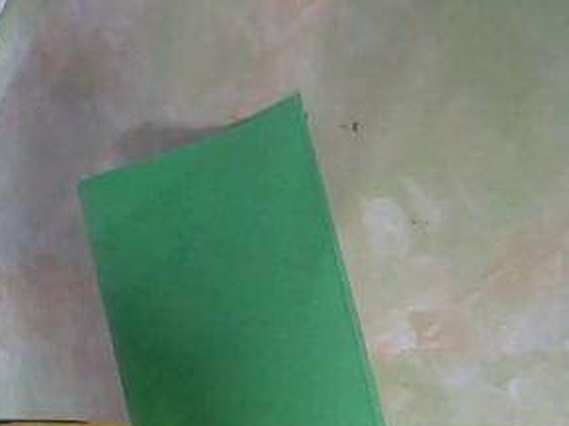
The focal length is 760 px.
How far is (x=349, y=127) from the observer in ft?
0.61

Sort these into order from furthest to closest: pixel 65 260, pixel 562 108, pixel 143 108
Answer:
1. pixel 65 260
2. pixel 143 108
3. pixel 562 108

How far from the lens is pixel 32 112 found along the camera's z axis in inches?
12.41

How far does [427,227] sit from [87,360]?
0.18 m

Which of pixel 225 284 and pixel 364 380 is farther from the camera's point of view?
pixel 225 284

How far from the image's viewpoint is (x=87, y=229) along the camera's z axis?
0.929 feet

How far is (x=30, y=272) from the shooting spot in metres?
0.34

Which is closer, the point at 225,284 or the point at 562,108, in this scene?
the point at 562,108

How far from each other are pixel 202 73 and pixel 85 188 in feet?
0.27

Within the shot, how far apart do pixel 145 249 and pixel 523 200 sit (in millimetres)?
140

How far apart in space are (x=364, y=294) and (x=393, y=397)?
2.6cm

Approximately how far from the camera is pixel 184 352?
0.798 ft

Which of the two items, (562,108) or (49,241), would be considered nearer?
(562,108)

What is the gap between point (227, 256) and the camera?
226 millimetres

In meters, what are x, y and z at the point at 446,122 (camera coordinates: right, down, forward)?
(0.035, -0.020, 0.166)

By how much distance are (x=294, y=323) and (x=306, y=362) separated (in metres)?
0.01

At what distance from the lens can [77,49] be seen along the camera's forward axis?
280 millimetres

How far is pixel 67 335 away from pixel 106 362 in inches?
1.30

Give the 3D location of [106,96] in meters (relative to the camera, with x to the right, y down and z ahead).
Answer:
(-0.063, -0.041, 0.269)

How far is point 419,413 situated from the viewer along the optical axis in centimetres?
18.2

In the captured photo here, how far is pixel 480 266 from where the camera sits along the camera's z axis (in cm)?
16.4

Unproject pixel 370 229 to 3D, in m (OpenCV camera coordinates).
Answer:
(0.021, 0.004, 0.186)

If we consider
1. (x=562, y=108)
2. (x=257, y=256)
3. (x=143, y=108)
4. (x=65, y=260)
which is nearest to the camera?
(x=562, y=108)
